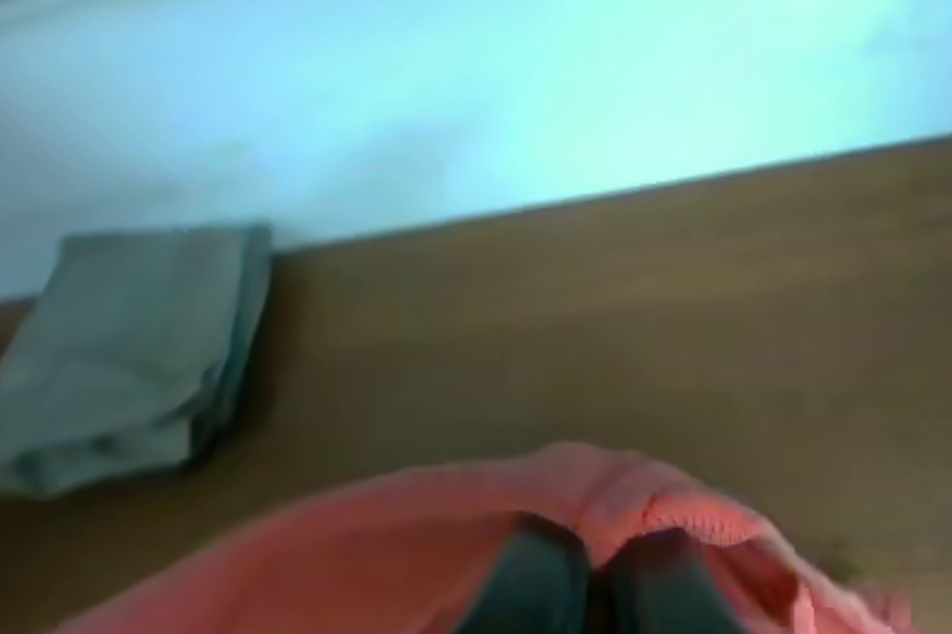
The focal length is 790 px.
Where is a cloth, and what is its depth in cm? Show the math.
Pixel: (107, 402)
Edge pixels: (69, 489), (189, 230)
Span in pixels = sqrt((189 - 69)^2 + (489 - 230)^2) = 285 px
Actual span ≈ 29.3 cm
Depth = focal length * actual span / span in pixels = 790 * 29.3 / 285 = 81.2 cm
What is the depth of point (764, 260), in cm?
76.5
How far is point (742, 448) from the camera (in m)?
0.652
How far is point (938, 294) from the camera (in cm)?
69.2
